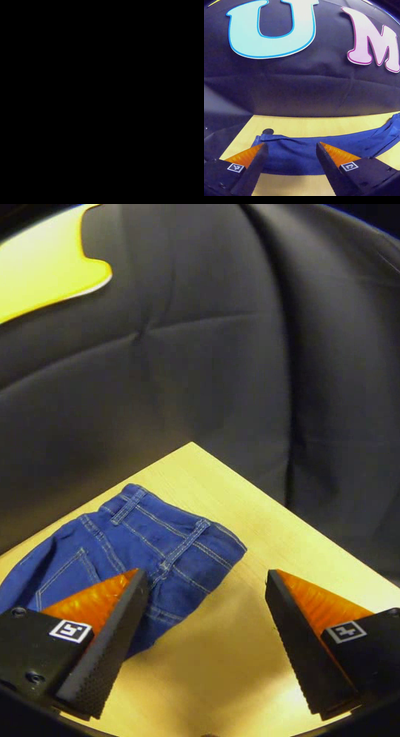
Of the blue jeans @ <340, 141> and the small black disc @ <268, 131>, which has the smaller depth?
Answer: the blue jeans
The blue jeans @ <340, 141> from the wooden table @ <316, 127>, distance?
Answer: 0.127m
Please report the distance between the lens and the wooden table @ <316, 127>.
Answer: 0.383m
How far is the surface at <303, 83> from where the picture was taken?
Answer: 0.335m
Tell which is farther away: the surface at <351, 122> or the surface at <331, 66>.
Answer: the surface at <351, 122>
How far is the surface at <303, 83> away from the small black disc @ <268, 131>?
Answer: 0.247m
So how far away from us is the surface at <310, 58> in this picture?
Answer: 0.280m
